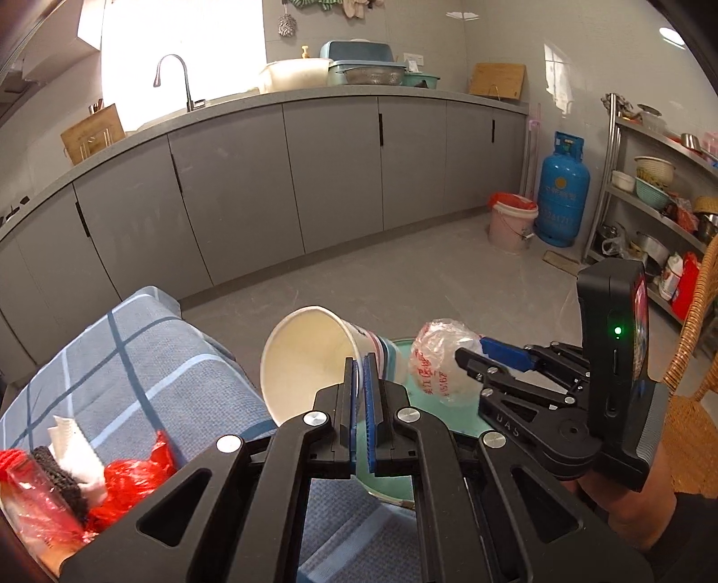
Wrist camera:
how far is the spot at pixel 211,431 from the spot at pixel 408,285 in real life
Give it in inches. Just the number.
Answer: 39.4
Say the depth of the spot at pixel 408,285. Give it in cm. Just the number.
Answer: 111.0
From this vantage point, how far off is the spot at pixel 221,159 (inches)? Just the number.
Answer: 32.0
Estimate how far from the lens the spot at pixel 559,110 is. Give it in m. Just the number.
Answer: 1.109
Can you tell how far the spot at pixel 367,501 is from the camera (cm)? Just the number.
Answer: 13.6
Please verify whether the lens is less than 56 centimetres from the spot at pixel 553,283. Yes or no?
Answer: No.
